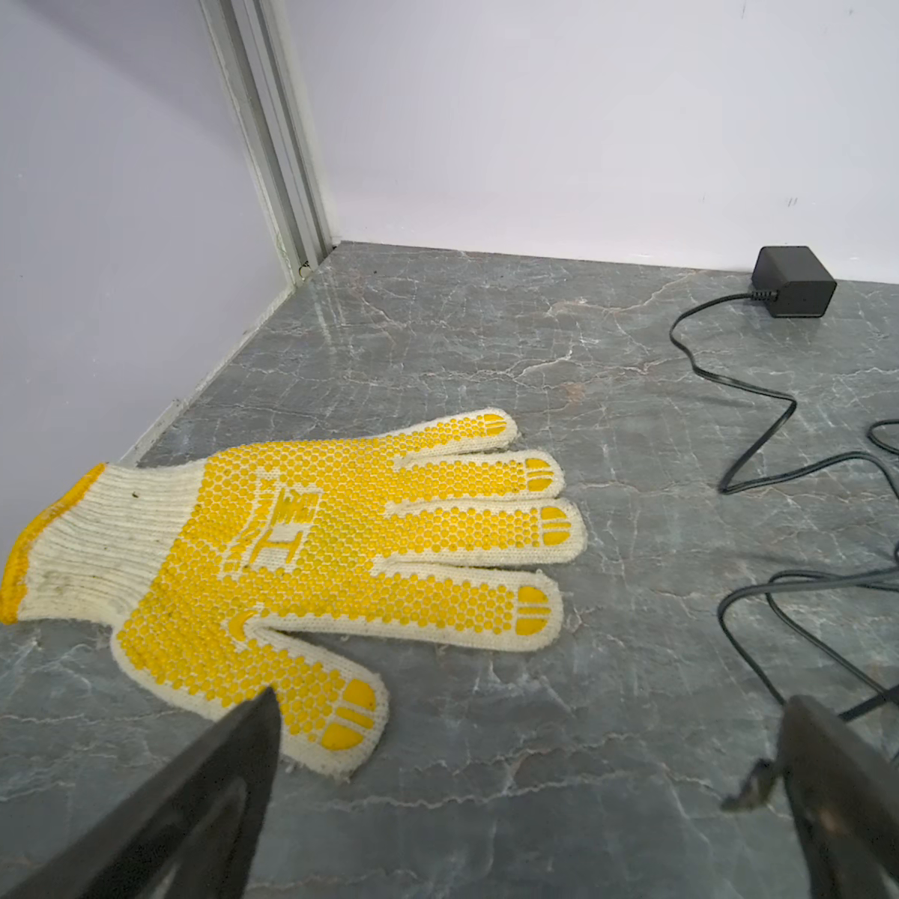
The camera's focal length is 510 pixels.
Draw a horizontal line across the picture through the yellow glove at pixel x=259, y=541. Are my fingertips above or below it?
Below.
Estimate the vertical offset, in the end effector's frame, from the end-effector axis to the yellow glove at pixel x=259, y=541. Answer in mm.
Down 47 mm.
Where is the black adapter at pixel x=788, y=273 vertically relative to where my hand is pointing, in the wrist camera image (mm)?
Up 31 mm.
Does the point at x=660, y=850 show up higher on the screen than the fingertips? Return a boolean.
False.
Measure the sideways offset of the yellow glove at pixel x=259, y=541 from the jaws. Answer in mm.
Left 109 mm.
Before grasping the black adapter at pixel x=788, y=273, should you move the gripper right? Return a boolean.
True
